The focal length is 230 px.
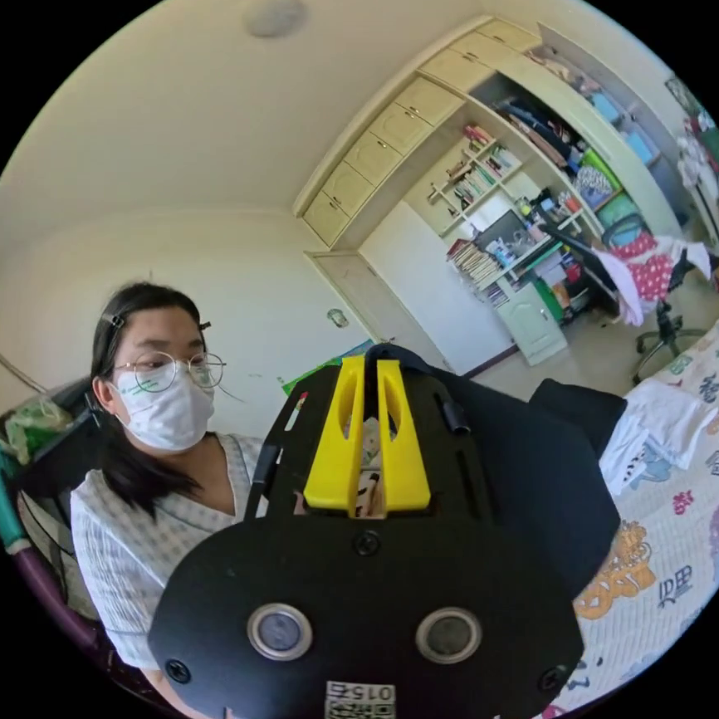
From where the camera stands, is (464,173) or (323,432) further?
(464,173)

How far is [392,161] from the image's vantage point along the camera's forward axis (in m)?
1.71

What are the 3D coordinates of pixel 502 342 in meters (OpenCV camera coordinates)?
(1.473, -0.184, 2.121)

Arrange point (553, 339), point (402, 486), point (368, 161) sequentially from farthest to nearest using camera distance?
point (368, 161) > point (553, 339) > point (402, 486)

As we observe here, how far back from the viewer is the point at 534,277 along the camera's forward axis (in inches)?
60.05

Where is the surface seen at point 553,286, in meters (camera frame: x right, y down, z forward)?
(1.633, -0.631, 1.499)

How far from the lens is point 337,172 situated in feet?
6.70

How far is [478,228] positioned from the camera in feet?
6.06

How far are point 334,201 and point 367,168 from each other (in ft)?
1.70

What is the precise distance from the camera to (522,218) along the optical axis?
5.119ft

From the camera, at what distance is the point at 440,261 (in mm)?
2214

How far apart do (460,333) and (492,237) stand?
1042 millimetres

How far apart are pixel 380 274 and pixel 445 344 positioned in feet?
3.69

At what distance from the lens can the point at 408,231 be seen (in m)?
2.28

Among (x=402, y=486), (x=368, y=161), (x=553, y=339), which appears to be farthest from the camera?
(x=368, y=161)

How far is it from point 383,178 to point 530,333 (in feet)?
6.26

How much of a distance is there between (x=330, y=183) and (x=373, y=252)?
951 mm

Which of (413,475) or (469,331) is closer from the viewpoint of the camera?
(413,475)

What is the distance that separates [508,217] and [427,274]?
3.326 feet

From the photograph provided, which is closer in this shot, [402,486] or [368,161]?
[402,486]

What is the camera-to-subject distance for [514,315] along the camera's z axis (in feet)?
5.12

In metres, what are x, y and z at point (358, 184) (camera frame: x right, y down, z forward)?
(-0.032, -1.768, 1.987)

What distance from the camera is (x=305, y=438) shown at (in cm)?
7.6
